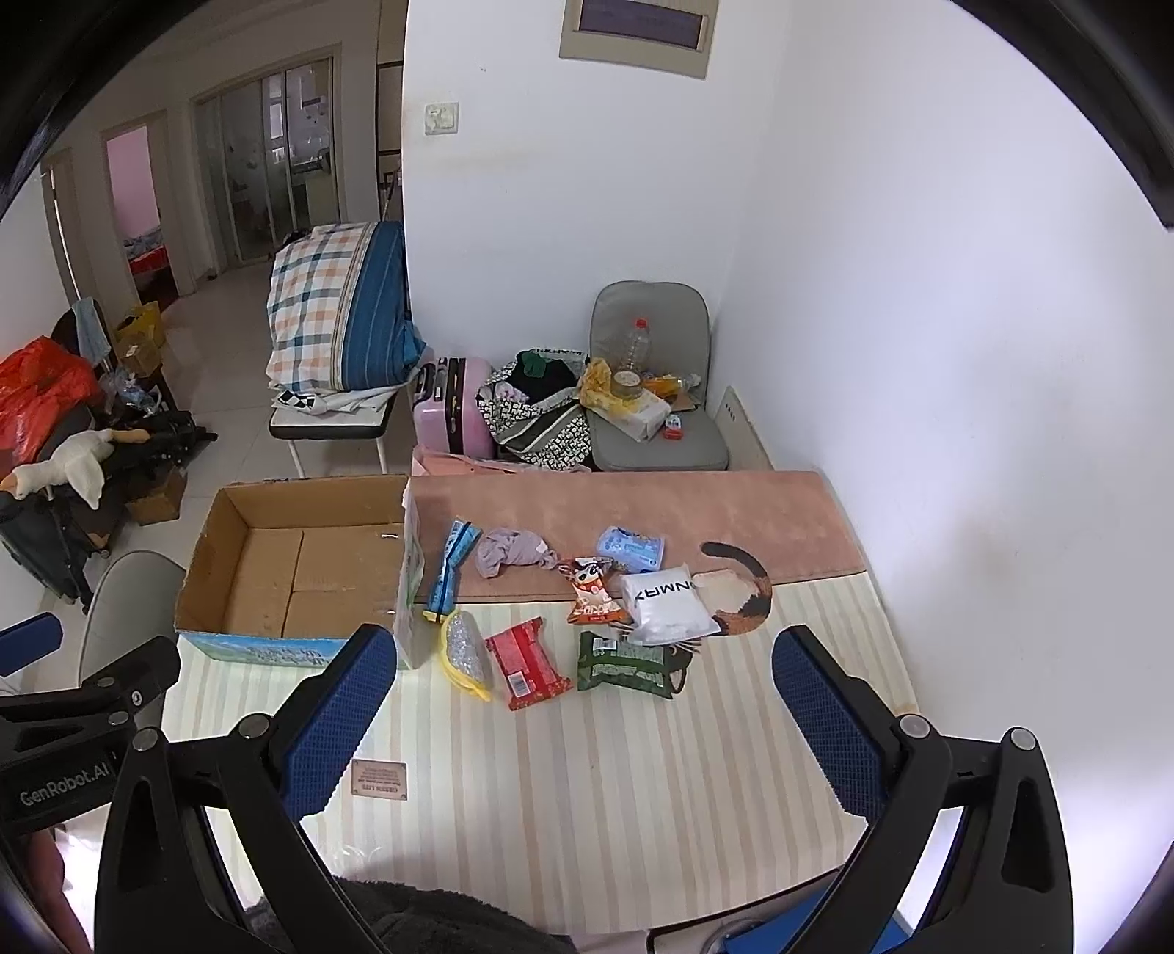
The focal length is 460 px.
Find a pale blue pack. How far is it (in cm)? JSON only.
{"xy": [630, 545], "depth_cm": 68.7}
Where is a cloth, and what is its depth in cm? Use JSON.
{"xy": [513, 553], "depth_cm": 65.6}
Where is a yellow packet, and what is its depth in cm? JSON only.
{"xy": [461, 652], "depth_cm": 51.9}
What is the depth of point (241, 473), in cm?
152.4
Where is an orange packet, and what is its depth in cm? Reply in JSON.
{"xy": [591, 597], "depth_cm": 62.9}
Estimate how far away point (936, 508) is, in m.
0.556
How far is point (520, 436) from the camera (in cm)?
129.4
